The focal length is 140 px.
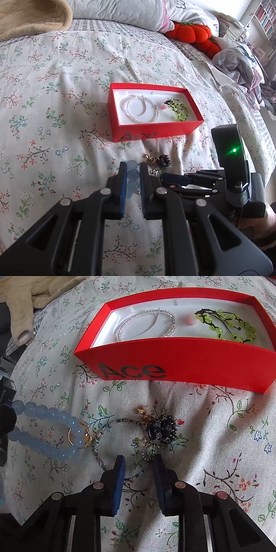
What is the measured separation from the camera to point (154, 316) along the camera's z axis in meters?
0.124

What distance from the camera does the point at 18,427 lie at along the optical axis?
20.2cm

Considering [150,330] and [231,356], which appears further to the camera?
[150,330]

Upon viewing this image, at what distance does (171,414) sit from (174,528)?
99 mm

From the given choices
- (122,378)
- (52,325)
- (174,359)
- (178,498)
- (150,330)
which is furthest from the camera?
(52,325)

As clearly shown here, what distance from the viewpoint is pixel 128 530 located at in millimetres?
98

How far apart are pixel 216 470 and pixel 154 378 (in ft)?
0.331

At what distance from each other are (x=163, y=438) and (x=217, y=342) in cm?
8.4

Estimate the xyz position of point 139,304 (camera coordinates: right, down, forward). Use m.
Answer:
(0.001, -0.133, 0.131)

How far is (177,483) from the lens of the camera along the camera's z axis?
7.5 centimetres

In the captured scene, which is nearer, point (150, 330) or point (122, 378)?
point (150, 330)

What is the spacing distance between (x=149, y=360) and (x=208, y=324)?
0.059 m

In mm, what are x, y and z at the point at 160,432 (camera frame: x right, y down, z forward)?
(19, 15, 115)

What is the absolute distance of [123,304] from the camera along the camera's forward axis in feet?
0.444

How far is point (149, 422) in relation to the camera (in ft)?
0.400

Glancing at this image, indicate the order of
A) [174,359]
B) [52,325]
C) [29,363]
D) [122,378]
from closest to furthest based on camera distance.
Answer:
[174,359] → [122,378] → [29,363] → [52,325]

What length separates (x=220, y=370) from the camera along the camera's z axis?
0.091 metres

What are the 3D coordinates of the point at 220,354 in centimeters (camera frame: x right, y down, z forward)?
(5.4, -4.0, 7.5)

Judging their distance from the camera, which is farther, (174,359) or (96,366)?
(96,366)

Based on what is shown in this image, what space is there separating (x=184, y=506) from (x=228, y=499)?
2.8 centimetres

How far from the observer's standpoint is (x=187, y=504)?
0.190 ft

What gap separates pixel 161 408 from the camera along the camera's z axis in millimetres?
129

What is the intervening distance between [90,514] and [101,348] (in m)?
0.115
